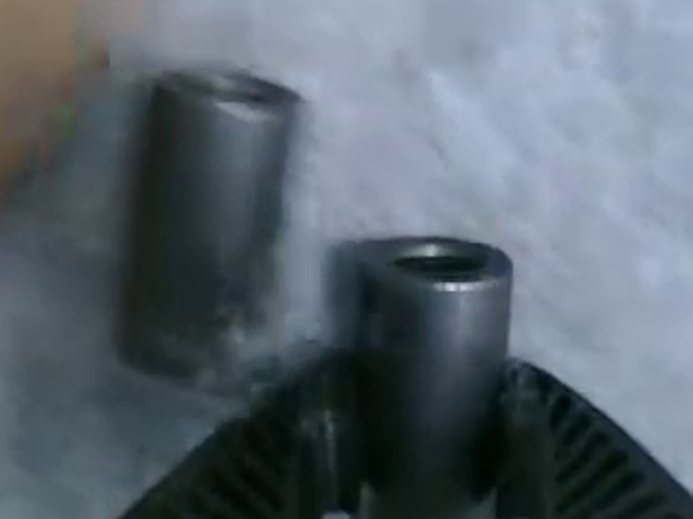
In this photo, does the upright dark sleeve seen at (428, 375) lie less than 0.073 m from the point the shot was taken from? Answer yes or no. No.
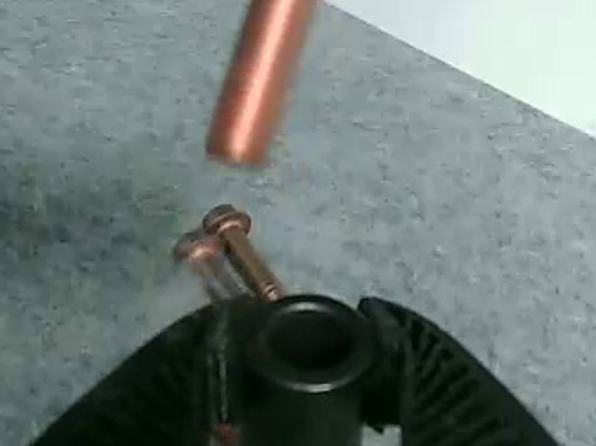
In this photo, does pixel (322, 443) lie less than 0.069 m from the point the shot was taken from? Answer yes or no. No.
